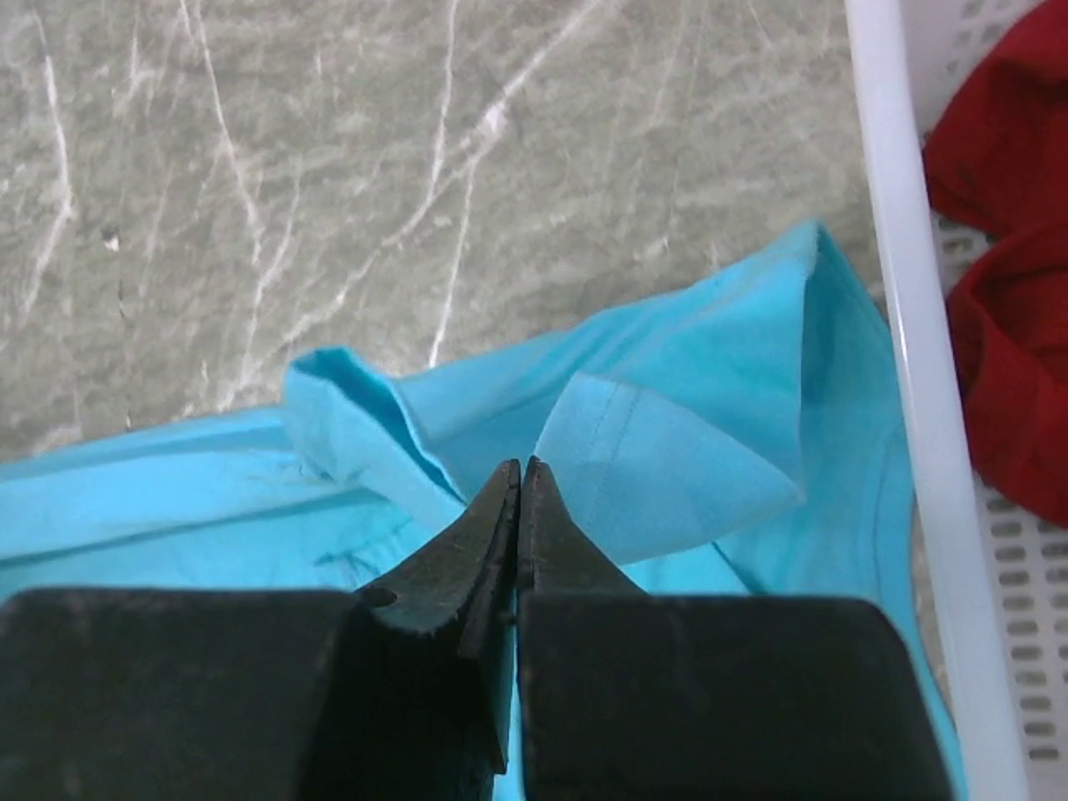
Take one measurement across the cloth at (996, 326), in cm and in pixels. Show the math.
Real span ≈ 15.9 cm
Opposite edges: (996, 47), (996, 486)
Span in the image = 486 - 47 = 439 px
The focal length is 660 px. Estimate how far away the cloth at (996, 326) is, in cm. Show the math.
Distance = focal length * real span / span in the image = 660 * 15.9 / 439 = 23.9 cm
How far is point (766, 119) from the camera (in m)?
0.289
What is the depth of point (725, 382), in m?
0.250
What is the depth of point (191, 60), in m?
0.365
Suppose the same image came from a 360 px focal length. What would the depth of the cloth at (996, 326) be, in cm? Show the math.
Distance = focal length * real span / span in the image = 360 * 15.9 / 439 = 13.0 cm
